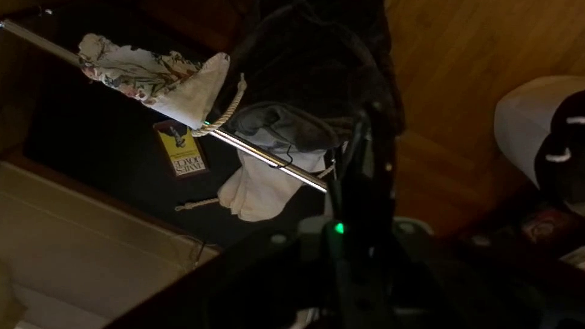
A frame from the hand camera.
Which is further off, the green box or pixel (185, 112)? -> There isn't a green box in this view.
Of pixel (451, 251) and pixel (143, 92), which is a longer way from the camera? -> Pixel (143, 92).
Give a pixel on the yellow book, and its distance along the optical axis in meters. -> (181, 151), 1.289 m
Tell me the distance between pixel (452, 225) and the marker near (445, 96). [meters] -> I can't tell, because I don't see any marker.
